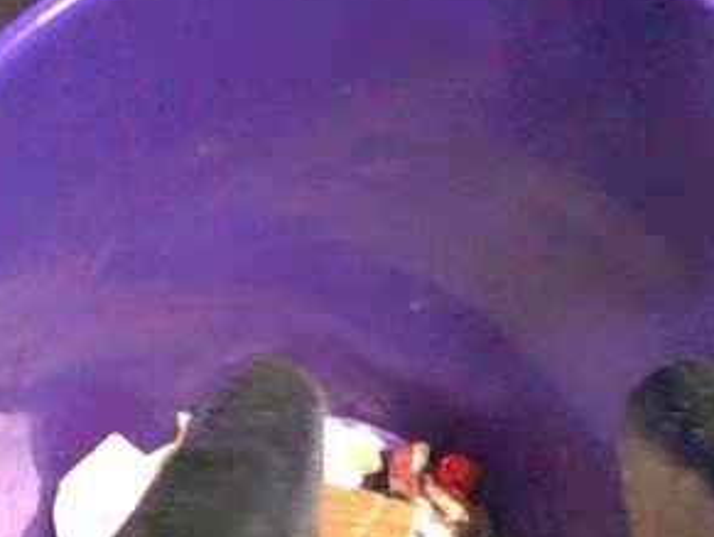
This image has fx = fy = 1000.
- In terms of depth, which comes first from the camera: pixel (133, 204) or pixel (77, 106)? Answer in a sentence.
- Pixel (77, 106) sits closer.
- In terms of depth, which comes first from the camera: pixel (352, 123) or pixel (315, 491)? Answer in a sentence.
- Pixel (315, 491) sits closer.
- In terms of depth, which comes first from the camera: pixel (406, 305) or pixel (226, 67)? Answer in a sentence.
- Pixel (226, 67) sits closer.
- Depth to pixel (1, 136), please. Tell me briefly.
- 8.6 inches from the camera.
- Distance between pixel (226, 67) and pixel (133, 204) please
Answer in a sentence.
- The distance is about 1.9 inches.
